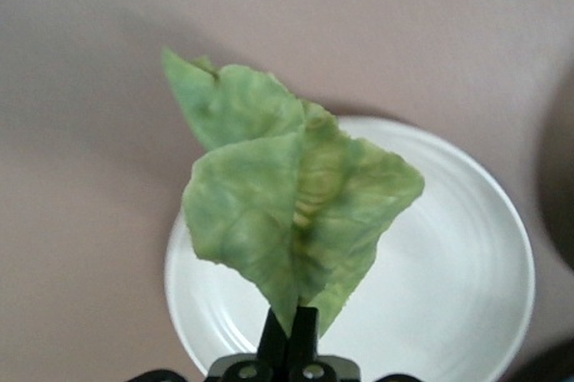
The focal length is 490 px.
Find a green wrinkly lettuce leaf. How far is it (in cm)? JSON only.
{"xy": [292, 199], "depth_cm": 13.6}
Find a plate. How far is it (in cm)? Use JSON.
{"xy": [438, 312], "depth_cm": 28.0}
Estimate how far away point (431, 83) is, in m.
0.25
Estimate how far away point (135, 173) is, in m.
0.27
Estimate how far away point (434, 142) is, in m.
0.24
